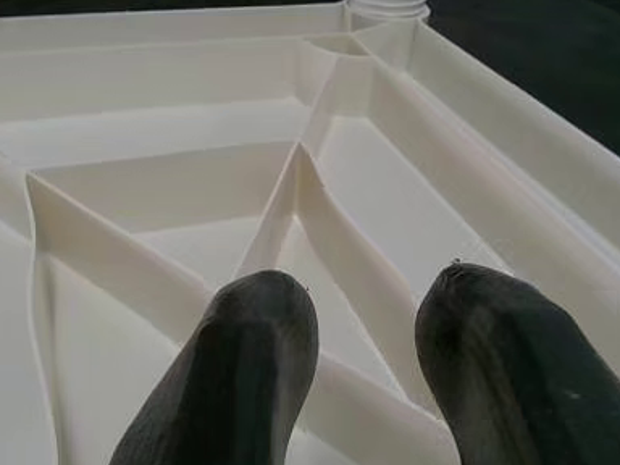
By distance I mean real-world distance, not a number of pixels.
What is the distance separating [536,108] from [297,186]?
11.7 centimetres

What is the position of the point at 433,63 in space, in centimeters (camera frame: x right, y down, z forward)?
(6.6, -9.0, 35.2)

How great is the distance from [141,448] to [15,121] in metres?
0.269

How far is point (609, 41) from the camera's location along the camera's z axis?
0.467 meters

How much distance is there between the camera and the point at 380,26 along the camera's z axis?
366 millimetres

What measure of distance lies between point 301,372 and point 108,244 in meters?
0.133

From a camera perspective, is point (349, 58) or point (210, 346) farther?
point (349, 58)

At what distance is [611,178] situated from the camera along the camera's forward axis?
24.3cm

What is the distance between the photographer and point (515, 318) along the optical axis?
7.5 cm

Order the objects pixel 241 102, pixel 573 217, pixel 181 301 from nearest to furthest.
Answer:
1. pixel 181 301
2. pixel 573 217
3. pixel 241 102

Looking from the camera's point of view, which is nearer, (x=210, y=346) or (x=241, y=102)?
(x=210, y=346)

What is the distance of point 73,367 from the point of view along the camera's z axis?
0.173 meters

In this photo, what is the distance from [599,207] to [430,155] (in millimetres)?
76

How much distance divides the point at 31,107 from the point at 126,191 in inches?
4.23

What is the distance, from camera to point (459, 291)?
0.289 feet

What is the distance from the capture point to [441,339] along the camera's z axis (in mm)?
88

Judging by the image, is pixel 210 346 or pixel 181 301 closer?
pixel 210 346

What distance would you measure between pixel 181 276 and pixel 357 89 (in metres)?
0.182

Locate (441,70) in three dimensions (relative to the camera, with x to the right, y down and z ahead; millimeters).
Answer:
(69, -84, 344)

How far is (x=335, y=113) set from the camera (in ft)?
1.085

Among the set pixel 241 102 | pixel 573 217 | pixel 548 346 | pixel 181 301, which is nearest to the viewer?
pixel 548 346

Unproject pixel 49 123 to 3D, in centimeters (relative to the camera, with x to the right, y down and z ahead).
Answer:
(-11.7, -4.9, 29.5)

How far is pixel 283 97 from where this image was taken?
33.9cm
